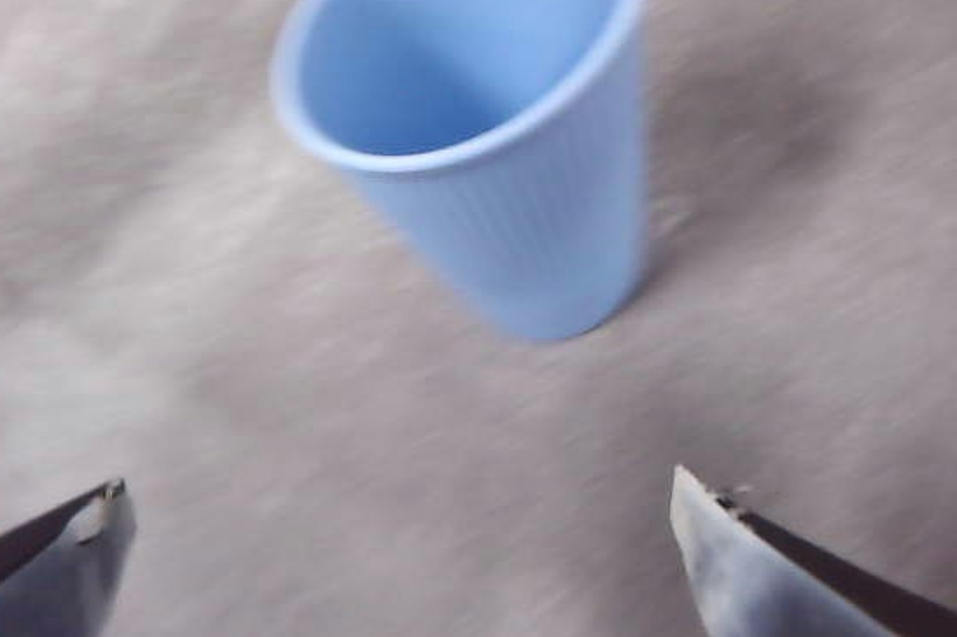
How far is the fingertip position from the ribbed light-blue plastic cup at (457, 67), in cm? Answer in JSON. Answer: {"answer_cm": 13.5}
